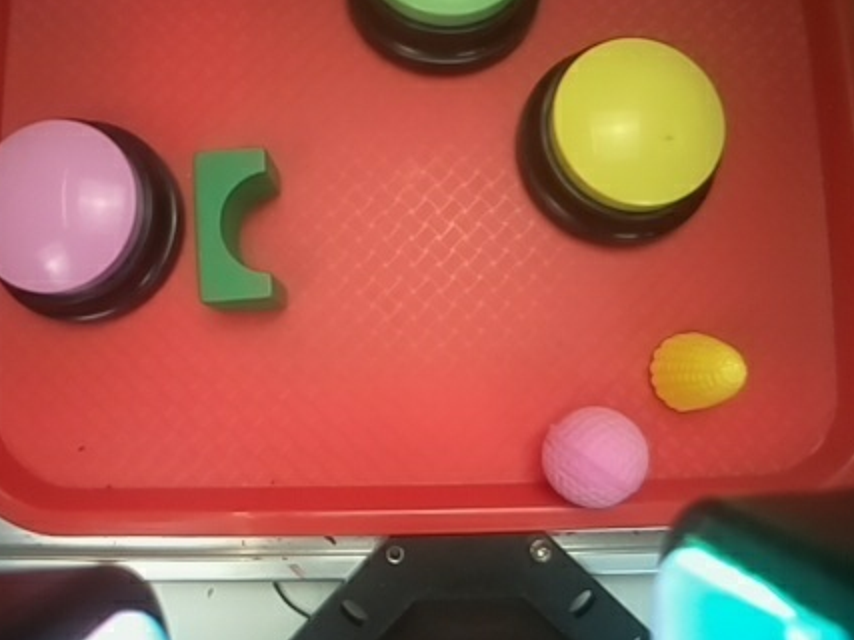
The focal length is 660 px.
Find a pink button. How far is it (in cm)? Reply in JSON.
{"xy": [57, 209], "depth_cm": 25.1}
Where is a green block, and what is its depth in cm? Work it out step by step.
Location: (235, 233)
Edge pixels: (235, 151), (237, 307)
Span in pixels = √((237 − 235)² + (307 − 151)²) = 156 px
Real span ≈ 6.3 cm
Distance from the camera = focal length × real span ÷ span in pixels = 660 × 6.3 ÷ 156 = 26.7 cm
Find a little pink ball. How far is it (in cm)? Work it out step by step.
Location: (597, 459)
Edge pixels: (551, 487), (639, 428)
Span in pixels = √((639 − 551)² + (487 − 428)²) = 106 px
Real span ≈ 4.1 cm
Distance from the camera = focal length × real span ÷ span in pixels = 660 × 4.1 ÷ 106 = 25.5 cm
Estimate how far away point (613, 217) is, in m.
0.269
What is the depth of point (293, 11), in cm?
29.3
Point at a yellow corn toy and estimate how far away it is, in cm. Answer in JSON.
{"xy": [697, 371], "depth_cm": 25.4}
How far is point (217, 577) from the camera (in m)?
0.287
